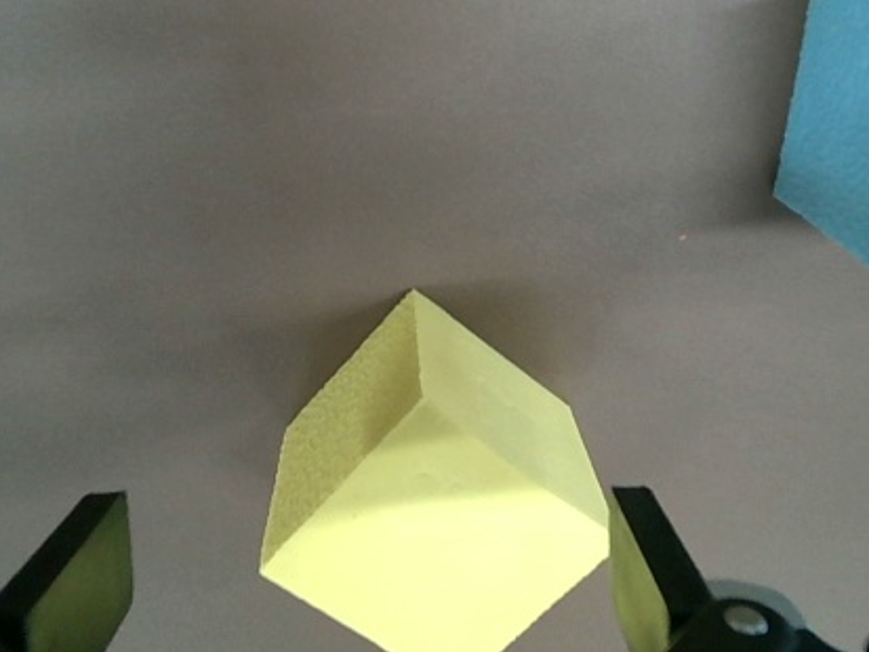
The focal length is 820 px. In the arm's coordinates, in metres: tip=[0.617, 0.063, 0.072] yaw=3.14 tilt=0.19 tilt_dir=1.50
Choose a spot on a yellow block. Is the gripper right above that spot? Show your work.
Yellow block: at (440, 507)
Where the gripper would land: (375, 445)
Gap right in the image: about 0.015 m
Gap up in the image: about -0.017 m
Image right, in the arm's axes = (cos(yaw), sin(yaw)) = (cos(3.14), sin(3.14)) = (-1.000, 0.002)
Image up, in the arm's axes = (-sin(yaw), cos(yaw)) = (-0.002, -1.000)
Move = gap right * image right + gap up * image up = 0.015 * (-1.000, 0.002) + (-0.017) * (-0.002, -1.000) = (-0.015, 0.017) m
Goal = tip + move = (0.617, 0.063) + (-0.015, 0.017) = (0.602, 0.080) m
Length of the move = sqrt((-0.015)^2 + 0.017^2) = 0.023 m
Lined up (within 0.02 m)? 0.023 >= 0.02, so no
